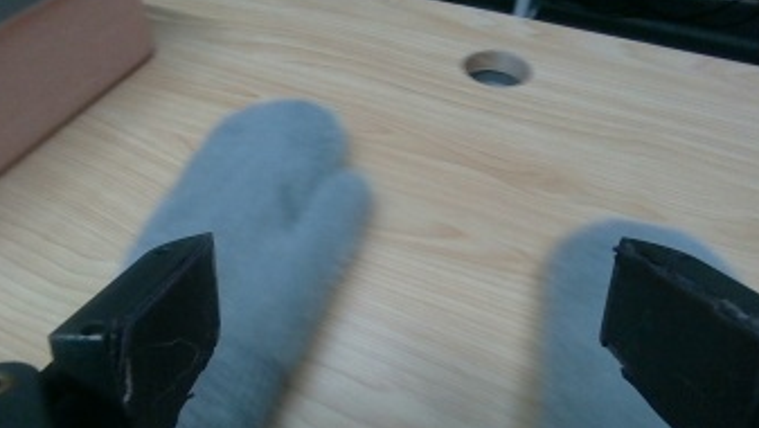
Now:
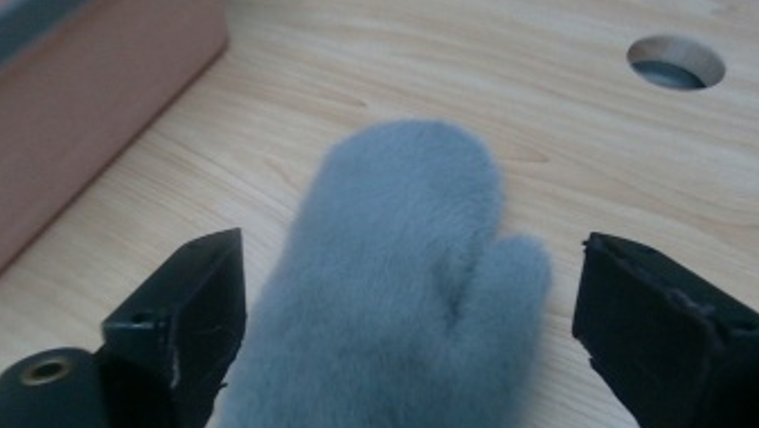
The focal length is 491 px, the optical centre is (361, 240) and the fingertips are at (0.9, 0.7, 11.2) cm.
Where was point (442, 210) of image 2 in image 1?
[293, 154]
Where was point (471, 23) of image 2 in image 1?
[349, 40]
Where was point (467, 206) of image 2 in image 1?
[312, 152]
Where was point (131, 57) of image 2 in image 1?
[70, 53]
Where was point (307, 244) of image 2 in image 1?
[191, 175]
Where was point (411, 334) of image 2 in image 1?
[256, 225]
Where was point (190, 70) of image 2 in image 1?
[119, 70]
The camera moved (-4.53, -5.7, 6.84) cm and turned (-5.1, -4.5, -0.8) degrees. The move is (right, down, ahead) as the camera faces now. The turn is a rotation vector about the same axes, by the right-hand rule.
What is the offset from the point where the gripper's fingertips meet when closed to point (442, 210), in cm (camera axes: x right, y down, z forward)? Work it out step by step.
In image 1: (293, 154)
Lens distortion: small
Corrected for the turn = (293, 154) rotated by (5.1, 4.5, 0.8) degrees = (333, 108)
Shift in x = 333 - 442 = -109 px
Pixels from centre = 333 - 361 = -28 px
Depth = (focal length * move right - pixels from centre * move ahead) / shift = (491 * (-4.53) - (-28) * 6.84) / (-109) = (-2224.23 - (-191.52)) / (-109) = -2032.71 / (-109) = 18.6 cm
Right of the camera = (x - centre x) * depth / focal length = (442 - 361) * 18.6 / 491 = 3.1 cm
Down from the camera = (y - centre y) * depth / focal length = (210 - 240) * 18.6 / 491 = -1.1 cm
From the fingertips = (right, down, depth) - fingertips = (3.1, -1.1, 18.6) - (0.9, 0.7, 11.2) = (2.2, -1.8, 7.4) cm
Between the fingers? no
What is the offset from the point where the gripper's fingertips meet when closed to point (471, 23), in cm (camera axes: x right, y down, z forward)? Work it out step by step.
In image 1: (349, 40)
Lens distortion: small
Corrected for the turn = (349, 40) rotated by (5.1, 4.5, 0.8) degrees = (391, -13)
Shift in x = 391 - 471 = -80 px
Pixels from centre = 391 - 361 = 30 px
Depth = (focal length * move right - pixels from centre * move ahead) / shift = (491 * (-4.53) - 30 * 6.84) / (-80) = (-2224.23 - 205.2) / (-80) = -2429.43 / (-80) = 30.4 cm
Right of the camera = (x - centre x) * depth / focal length = (471 - 361) * 30.4 / 491 = 6.8 cm
Down from the camera = (y - centre y) * depth / focal length = (23 - 240) * 30.4 / 491 = -13.4 cm
From the fingertips = (right, down, depth) - fingertips = (6.8, -13.4, 30.4) - (0.9, 0.7, 11.2) = (5.9, -14.1, 19.2) cm
Between the fingers? no
